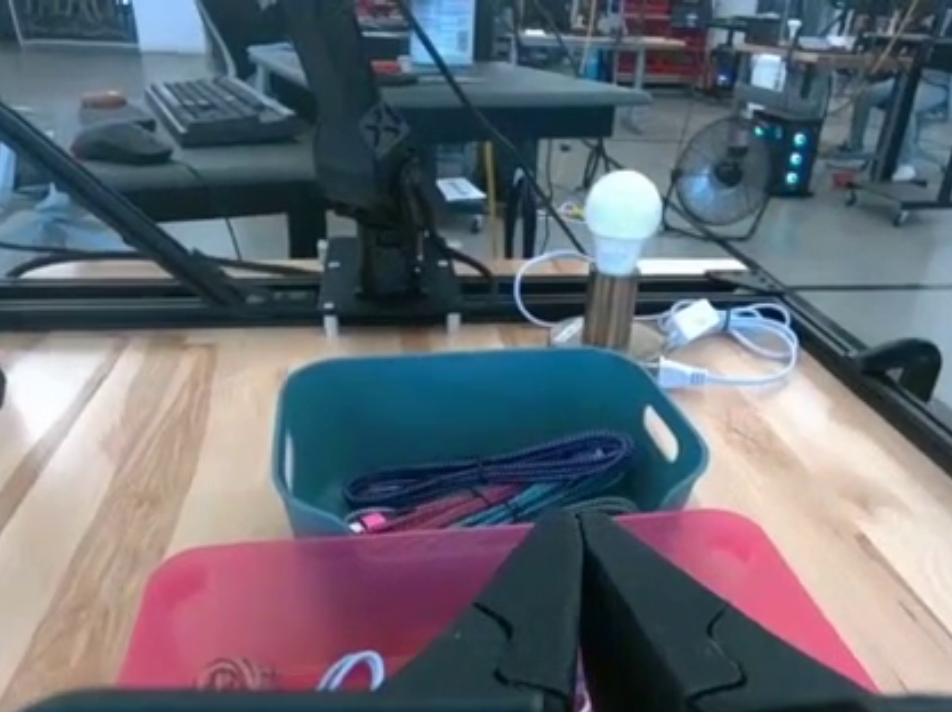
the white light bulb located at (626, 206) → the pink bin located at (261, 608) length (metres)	0.377
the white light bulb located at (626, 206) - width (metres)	0.052
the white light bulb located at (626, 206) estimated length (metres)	0.074
